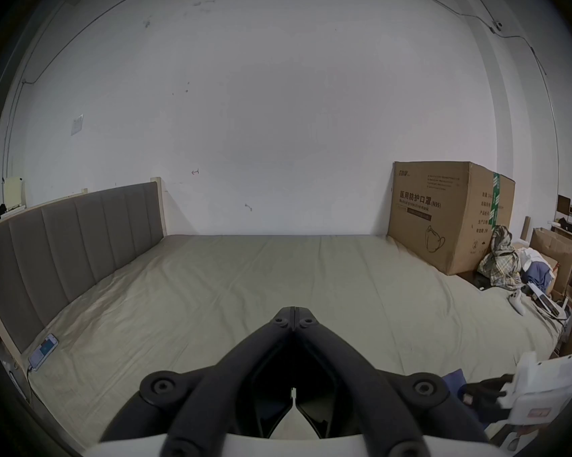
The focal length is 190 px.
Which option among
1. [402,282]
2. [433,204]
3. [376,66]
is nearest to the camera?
[402,282]

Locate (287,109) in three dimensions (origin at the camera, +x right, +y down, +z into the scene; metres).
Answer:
(0.003, -0.690, 0.967)

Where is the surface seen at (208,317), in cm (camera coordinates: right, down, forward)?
(-21.3, 24.1, 45.7)

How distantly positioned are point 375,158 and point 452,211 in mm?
597

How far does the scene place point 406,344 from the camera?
0.344 meters

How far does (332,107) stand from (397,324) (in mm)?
1128

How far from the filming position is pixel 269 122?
3.245 ft

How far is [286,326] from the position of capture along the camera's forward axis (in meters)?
0.087

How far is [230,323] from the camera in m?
0.443

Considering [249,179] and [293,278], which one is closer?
[293,278]

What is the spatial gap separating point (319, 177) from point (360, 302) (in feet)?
2.536

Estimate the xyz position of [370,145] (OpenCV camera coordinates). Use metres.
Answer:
(0.519, -0.518, 1.031)

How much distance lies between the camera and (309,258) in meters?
0.840

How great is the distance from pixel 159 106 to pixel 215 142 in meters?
0.534

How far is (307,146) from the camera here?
1.035 metres

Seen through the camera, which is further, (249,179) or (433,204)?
(249,179)

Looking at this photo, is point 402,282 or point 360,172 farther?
point 360,172

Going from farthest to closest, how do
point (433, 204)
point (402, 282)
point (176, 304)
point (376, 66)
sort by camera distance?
point (376, 66) → point (433, 204) → point (402, 282) → point (176, 304)

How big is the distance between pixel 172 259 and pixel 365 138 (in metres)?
1.255

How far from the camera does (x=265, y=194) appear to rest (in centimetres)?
111.3

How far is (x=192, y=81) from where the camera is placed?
2.893ft

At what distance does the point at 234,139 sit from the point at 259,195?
1.203 feet

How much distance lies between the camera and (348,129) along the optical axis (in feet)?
3.293
